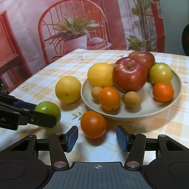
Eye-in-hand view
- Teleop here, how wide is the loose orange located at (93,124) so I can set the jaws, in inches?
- 1.4 in
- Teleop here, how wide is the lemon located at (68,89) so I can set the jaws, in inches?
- 2.0 in
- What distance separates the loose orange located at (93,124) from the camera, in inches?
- 6.3 in
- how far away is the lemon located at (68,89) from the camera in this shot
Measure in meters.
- 0.227 m
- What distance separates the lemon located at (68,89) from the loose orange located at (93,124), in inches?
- 3.9 in
